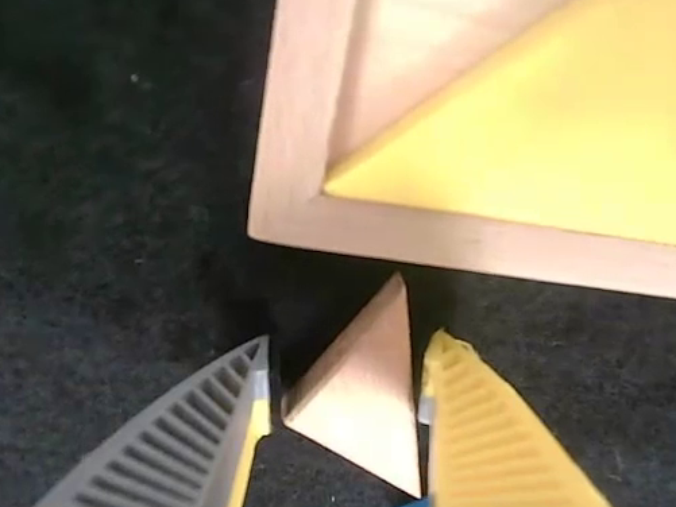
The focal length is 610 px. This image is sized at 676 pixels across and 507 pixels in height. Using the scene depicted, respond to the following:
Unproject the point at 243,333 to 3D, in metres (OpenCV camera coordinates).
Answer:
(-0.017, 0.015, 0.111)

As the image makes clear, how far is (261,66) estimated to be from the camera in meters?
0.09

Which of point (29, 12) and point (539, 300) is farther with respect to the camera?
point (539, 300)

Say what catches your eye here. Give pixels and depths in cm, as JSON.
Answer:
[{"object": "tan wooden triangle", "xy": [363, 397], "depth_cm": 11.3}]

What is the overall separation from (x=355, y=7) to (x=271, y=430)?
78 mm

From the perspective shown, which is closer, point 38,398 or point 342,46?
point 342,46

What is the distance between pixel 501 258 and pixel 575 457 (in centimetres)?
5.2

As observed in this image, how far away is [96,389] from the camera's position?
114 mm

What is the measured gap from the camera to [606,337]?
0.12 metres

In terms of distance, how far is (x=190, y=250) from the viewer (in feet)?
0.34

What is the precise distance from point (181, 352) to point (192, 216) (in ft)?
0.09

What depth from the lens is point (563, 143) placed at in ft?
0.31

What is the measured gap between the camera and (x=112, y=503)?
7.9cm

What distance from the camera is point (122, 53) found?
0.09 metres

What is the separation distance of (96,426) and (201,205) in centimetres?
5.2

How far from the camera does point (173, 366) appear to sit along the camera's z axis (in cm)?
11.3

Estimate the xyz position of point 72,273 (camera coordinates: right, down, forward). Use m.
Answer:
(-0.046, 0.003, 0.104)
